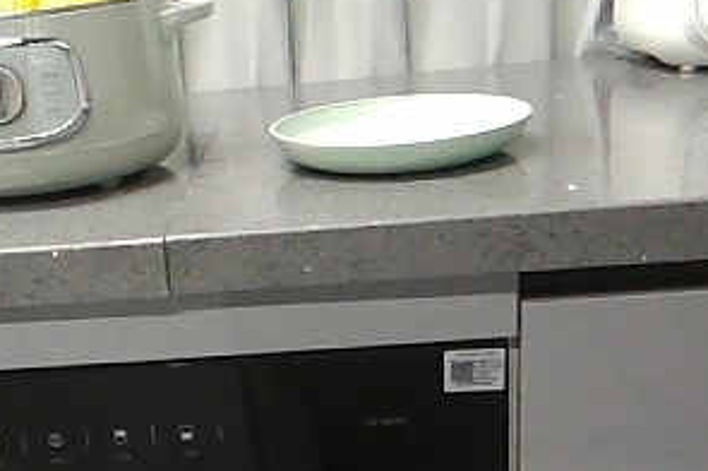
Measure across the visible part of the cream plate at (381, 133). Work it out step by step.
True size ≈ 19.2 cm
Edges: (272, 133), (519, 133)
Size in the image = 519 - 272 = 247 px
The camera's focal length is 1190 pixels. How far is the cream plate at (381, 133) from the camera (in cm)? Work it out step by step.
Depth = focal length × true size / size in the image = 1190 × 19.2 / 247 = 92.5 cm
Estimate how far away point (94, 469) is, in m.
0.852
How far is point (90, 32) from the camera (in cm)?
84.4
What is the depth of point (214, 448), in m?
0.837
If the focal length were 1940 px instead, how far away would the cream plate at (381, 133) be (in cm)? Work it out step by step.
Depth = focal length × true size / size in the image = 1940 × 19.2 / 247 = 150.8 cm
